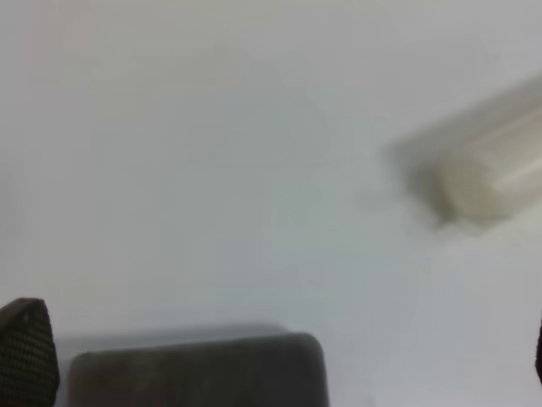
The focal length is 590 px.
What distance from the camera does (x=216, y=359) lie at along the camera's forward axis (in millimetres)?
263

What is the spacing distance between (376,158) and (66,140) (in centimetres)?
16.5

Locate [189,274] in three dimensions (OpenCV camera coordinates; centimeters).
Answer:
(-4.0, 3.4, 28.7)

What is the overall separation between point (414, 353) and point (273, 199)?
11.2cm

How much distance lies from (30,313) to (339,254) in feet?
0.721

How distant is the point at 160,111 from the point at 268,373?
13.7 centimetres

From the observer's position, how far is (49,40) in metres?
0.286

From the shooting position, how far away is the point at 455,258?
33.8cm

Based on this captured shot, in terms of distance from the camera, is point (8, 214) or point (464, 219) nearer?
point (8, 214)

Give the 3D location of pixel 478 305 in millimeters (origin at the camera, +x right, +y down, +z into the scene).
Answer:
(118, 58, 337)

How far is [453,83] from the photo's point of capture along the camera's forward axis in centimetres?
36.4

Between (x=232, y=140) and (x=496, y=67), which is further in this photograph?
(x=496, y=67)

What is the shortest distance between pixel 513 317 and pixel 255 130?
184mm

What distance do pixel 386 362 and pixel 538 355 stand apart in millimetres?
197

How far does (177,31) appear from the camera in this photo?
30.9 centimetres

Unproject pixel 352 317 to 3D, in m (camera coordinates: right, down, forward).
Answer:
(0.043, 0.060, 0.310)

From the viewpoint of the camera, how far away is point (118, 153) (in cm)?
28.7

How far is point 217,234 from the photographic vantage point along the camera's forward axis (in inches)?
11.62

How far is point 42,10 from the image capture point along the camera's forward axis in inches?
11.31

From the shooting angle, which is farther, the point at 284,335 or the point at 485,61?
the point at 485,61

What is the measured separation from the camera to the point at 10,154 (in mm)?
270
